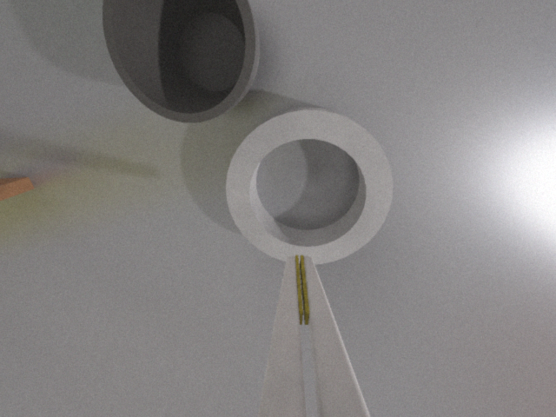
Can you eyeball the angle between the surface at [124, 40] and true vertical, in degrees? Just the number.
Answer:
3
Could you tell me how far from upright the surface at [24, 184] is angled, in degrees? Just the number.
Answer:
0
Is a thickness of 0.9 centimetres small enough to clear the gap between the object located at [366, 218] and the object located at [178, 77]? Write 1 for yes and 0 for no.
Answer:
1
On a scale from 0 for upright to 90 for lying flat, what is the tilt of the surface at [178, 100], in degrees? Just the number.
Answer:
10
